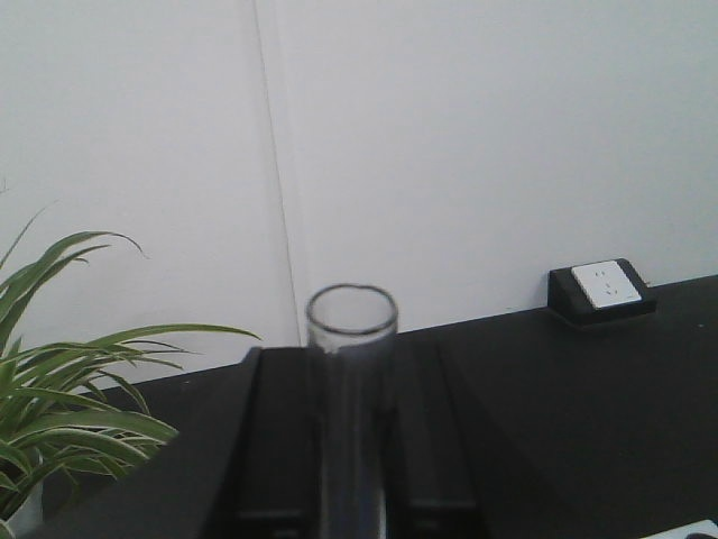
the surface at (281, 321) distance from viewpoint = 0.899 meters
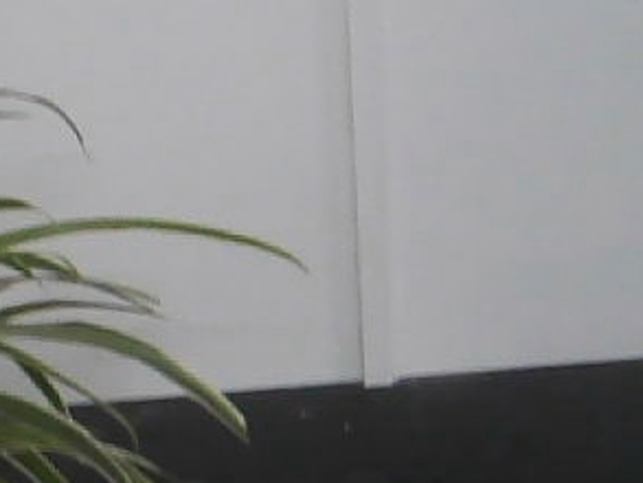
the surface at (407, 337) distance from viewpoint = 0.902 meters
